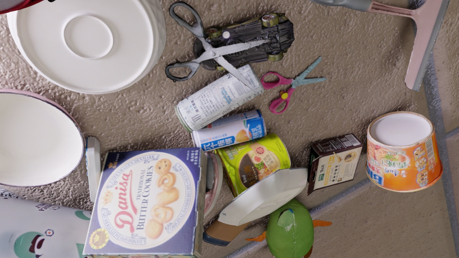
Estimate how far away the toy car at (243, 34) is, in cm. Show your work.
Opposite edges: (193, 50), (294, 33)
Actual span parallel to the image plane ≈ 15.9 cm
Apparent span = √((294 - 193)² + (50 - 33)²) = 102 px
Focal length ≈ 330 px
Distance from the camera = focal length × actual span / apparent span = 330 × 15.9 / 102 = 51.4 cm
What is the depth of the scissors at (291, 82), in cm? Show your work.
Opposite edges: (260, 79), (320, 60)
Actual span parallel to the image plane ≈ 11.4 cm
Apparent span = √((320 - 260)² + (79 - 60)²) = 63 px
Distance from the camera = focal length × actual span / apparent span = 330 × 11.4 / 63 = 59.7 cm
